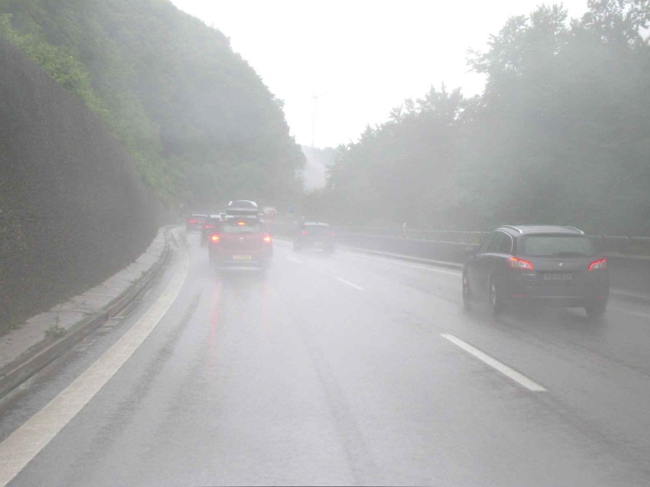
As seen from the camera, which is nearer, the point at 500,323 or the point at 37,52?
the point at 500,323

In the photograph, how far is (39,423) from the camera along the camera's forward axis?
33.4 feet

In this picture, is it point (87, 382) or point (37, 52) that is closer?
point (87, 382)

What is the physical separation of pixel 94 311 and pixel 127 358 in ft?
15.4

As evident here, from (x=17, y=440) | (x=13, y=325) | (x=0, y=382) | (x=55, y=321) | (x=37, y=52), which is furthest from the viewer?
(x=37, y=52)

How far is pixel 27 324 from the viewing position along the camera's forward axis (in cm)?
1669

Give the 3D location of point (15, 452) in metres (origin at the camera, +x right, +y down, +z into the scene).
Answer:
(-2.03, 1.36, 9.11)

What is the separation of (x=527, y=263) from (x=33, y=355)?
8874 mm

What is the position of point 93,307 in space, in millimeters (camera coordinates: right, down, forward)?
(-3527, 963, 21185)

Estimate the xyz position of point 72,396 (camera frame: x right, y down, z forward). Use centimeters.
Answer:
(-214, 128, 1174)

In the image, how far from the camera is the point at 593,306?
20252mm

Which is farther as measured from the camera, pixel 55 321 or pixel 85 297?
pixel 85 297

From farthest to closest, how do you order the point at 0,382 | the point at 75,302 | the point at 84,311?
the point at 75,302 → the point at 84,311 → the point at 0,382

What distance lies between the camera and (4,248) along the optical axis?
17.2 m

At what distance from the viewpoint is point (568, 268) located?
20.5 metres

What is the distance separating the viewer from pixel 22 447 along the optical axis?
9185 millimetres

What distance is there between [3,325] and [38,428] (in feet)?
17.9

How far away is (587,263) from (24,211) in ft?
26.6

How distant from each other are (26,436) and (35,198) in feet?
36.8

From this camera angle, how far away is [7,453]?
9.03 metres

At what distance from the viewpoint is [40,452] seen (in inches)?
357

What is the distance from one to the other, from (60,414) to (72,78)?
23183 millimetres

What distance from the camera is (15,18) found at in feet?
107
